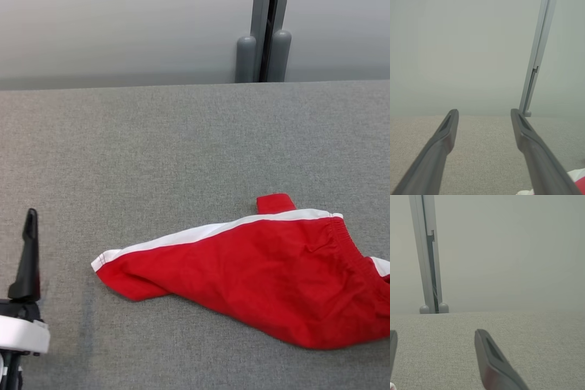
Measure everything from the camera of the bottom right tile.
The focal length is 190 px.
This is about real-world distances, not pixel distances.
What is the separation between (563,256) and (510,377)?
2.299 feet

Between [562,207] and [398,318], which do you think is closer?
[398,318]

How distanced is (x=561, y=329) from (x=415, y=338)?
0.265m

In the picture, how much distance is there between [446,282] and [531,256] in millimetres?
291

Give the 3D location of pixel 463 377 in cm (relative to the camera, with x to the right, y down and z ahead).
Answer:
(-3.1, 11.4, 25.1)

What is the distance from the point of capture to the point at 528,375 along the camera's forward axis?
0.270m

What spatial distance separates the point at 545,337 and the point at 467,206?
446mm

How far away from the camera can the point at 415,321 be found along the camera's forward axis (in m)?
0.384

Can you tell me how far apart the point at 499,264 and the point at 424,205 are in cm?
30.4

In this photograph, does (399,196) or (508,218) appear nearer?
(399,196)

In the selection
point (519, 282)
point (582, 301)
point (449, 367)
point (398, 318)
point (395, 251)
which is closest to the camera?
point (449, 367)

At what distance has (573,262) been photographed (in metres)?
0.738

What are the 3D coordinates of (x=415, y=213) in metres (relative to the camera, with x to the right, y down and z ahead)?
(-0.218, -0.244, 0.583)

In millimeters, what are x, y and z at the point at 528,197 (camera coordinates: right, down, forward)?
(107, -268, 631)

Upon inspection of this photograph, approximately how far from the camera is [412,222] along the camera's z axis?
0.589 metres

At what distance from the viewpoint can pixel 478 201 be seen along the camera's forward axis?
24.05 inches

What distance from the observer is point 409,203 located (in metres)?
0.569

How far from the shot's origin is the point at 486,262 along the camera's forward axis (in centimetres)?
69.1

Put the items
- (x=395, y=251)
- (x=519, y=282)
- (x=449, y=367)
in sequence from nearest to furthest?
(x=449, y=367) < (x=395, y=251) < (x=519, y=282)

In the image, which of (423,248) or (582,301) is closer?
(423,248)

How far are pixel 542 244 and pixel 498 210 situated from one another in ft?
0.574

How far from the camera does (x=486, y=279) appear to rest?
2.350ft

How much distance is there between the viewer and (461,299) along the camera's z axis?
737mm
